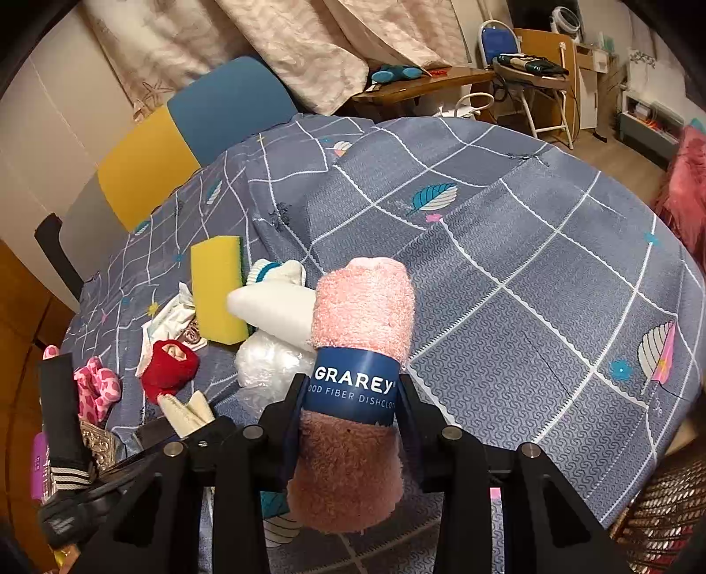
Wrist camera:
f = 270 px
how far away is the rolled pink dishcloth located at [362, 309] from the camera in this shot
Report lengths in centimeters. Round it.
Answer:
11
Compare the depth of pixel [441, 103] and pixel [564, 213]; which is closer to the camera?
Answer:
pixel [564, 213]
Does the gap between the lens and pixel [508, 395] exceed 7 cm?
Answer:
yes
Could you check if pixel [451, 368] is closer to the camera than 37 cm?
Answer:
yes
